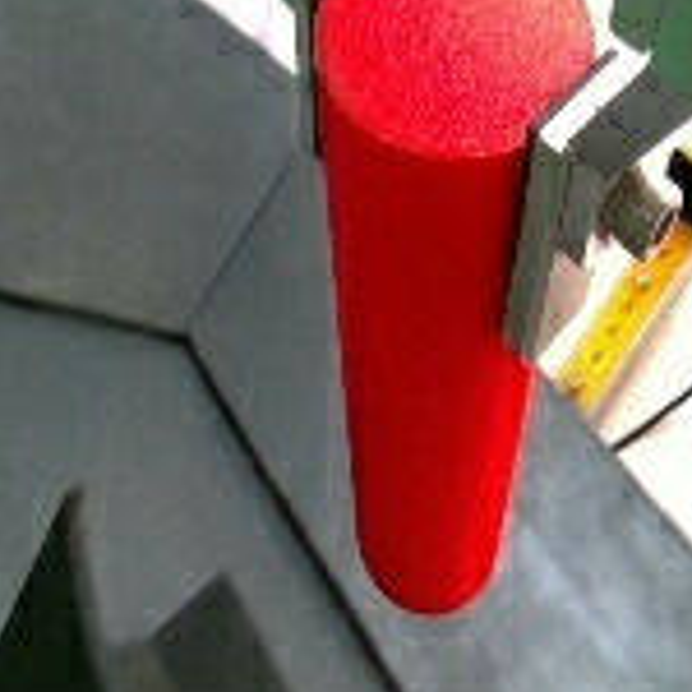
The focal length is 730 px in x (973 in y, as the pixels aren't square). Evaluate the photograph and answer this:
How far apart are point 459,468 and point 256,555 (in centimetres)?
29.7

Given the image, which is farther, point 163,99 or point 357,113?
point 163,99

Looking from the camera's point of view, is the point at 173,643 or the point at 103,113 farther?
the point at 103,113

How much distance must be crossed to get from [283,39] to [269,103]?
270 mm

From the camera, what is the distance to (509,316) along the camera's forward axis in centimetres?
13.0

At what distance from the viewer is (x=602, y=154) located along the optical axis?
0.101 meters

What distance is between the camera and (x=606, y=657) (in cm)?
42.7

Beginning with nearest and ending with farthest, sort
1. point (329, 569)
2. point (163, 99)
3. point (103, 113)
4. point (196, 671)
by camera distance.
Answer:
point (196, 671), point (329, 569), point (103, 113), point (163, 99)

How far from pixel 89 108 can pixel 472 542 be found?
39.9 centimetres

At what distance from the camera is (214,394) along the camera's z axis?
0.544 meters

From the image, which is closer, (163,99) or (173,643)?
(173,643)

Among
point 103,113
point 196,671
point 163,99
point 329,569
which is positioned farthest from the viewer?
point 163,99

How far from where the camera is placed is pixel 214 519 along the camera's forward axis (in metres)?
0.439

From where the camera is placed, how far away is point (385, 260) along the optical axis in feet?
0.421

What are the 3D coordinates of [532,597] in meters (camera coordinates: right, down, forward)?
(0.118, 0.119, 0.447)

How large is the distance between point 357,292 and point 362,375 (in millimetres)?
20

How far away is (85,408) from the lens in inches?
16.97

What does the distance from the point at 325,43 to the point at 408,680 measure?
1.160ft

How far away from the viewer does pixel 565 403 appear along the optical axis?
0.522 meters

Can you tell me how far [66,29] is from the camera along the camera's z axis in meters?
0.482

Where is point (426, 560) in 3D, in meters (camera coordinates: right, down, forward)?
(0.022, 0.043, 0.194)

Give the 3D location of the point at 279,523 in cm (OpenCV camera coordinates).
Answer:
(-4.4, 8.9, 48.2)

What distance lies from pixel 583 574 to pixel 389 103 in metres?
0.393
